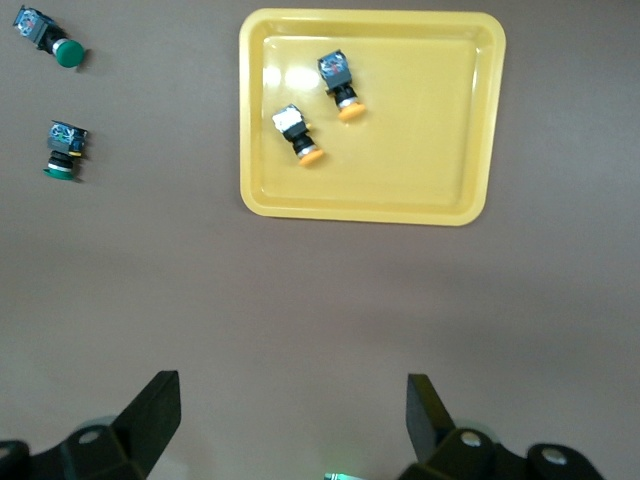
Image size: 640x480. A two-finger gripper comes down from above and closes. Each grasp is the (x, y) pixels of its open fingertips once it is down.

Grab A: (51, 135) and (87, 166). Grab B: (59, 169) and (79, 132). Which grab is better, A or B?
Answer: A

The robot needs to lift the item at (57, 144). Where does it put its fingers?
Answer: [[71, 182], [79, 122]]

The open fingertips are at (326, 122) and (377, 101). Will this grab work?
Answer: Yes

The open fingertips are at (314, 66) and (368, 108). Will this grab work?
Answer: Yes

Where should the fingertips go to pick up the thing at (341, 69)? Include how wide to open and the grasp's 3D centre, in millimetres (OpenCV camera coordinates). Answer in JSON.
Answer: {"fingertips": [[320, 97], [360, 79]], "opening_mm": 57, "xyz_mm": [24, -204, 516]}

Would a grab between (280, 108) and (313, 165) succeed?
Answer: Yes

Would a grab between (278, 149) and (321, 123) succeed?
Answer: Yes

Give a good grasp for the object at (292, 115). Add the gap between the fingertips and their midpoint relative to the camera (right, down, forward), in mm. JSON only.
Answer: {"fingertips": [[282, 146], [316, 125]], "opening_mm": 54, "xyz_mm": [-32, -145, 533]}

